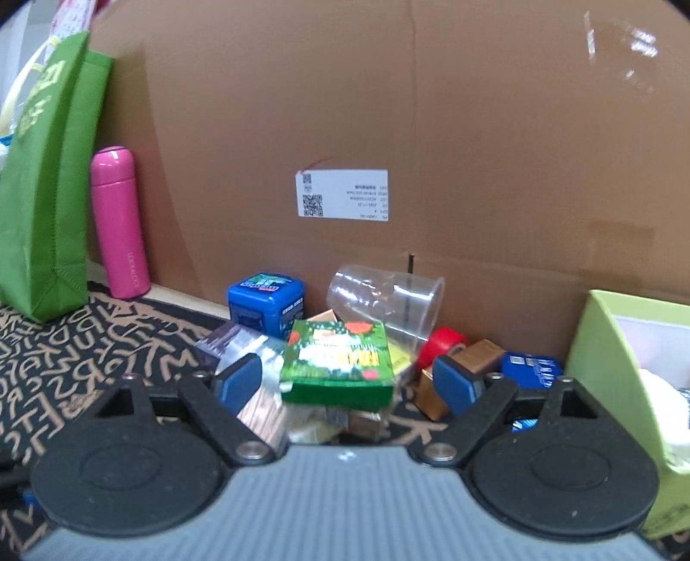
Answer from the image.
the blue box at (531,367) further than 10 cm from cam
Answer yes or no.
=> Yes.
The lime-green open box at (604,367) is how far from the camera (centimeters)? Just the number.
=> 14.7
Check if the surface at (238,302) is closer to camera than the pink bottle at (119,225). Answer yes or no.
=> Yes.
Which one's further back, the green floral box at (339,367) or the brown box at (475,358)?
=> brown box
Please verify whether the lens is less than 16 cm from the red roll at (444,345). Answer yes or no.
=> No.
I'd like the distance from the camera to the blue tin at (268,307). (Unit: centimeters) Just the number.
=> 25.5
